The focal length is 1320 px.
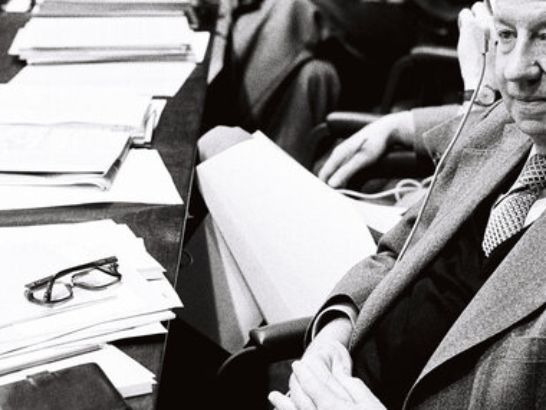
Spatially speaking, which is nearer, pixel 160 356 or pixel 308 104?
pixel 160 356

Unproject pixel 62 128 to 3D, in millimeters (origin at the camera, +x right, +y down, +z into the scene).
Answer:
(-361, -131, 2268)

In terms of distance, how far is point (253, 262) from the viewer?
2255 millimetres

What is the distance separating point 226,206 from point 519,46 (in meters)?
0.74

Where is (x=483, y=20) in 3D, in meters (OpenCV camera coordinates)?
(0.36, -0.32, 2.30)

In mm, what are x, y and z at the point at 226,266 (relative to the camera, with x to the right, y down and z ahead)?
(-82, 109, 2325)

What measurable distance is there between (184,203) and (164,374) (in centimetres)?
51

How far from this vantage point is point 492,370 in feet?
5.43

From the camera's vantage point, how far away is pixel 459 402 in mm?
1692

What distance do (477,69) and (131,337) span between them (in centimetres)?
108

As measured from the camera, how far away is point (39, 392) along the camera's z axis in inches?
57.6

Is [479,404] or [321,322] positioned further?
[321,322]

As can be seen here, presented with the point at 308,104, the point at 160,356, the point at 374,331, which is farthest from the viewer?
the point at 308,104

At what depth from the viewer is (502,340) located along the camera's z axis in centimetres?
166

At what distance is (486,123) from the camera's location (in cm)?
204

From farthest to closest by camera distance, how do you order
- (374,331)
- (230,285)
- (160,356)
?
(230,285), (374,331), (160,356)

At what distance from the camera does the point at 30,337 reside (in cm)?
156

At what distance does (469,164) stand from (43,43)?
3.48ft

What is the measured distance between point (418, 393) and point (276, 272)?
571 mm

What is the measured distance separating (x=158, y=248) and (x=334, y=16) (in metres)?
1.89

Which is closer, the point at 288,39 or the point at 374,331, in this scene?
the point at 374,331

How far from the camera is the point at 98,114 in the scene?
2329 mm

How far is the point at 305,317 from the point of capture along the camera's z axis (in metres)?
2.17
